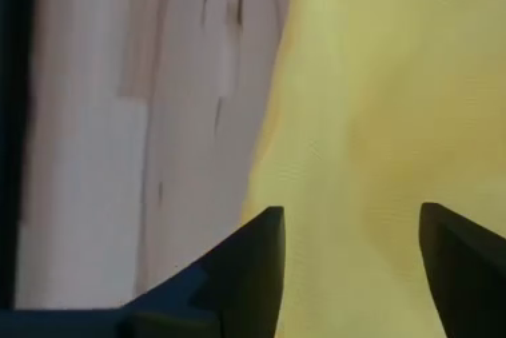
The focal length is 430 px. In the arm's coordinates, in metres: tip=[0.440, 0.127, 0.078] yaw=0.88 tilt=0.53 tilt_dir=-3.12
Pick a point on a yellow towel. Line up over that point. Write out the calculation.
Yellow towel: at (502, 82)
Where the gripper would land: (404, 200)
Offset right in the picture ≈ 0.040 m
Offset up in the picture ≈ 0.049 m
Picture right, in the arm's axes = (cos(yaw), sin(yaw)) = (cos(0.88), sin(0.88)) = (0.637, 0.771)
Picture up, in the arm's axes = (-sin(yaw), cos(yaw)) = (-0.771, 0.637)
Move = offset right × picture right + offset up × picture up = 0.040 × (0.637, 0.771) + 0.049 × (-0.771, 0.637) = (-0.012, 0.062) m
New position = tip + move = (0.440, 0.127) + (-0.012, 0.062) = (0.428, 0.189) m
Length of the move = √((-0.012)² + 0.062²) = 0.063 m
Lined up already (within 0.02 m)? 0.063 ≥ 0.02, so no
